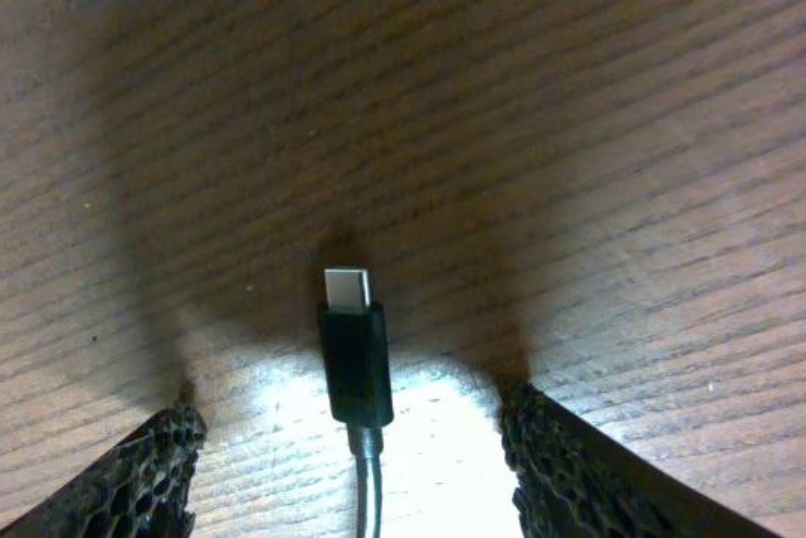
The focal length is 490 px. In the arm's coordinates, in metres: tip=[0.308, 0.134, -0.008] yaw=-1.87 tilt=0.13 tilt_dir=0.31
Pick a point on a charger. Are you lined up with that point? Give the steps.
Charger: pixel (354, 366)
Going straight down, the gripper lands at: (335, 429)
Gap right in the picture ≈ 0.004 m
Gap up in the picture ≈ 0.020 m
Picture right, in the arm's axes = (cos(yaw), sin(yaw)) = (cos(-1.87), sin(-1.87)) = (-0.295, -0.956)
Picture up, in the arm's axes = (-sin(yaw), cos(yaw)) = (0.956, -0.295)
Move = gap right * picture right + gap up * picture up = 0.004 * (-0.295, -0.956) + 0.020 * (0.956, -0.295) = (0.018, -0.010) m
Goal = tip + move = (0.308, 0.134) + (0.018, -0.010) = (0.326, 0.124) m
Distance to move = sqrt(0.018^2 + (-0.010)^2) = 0.021 m
Lined up (within 0.02 m)? 0.021 >= 0.02, so no
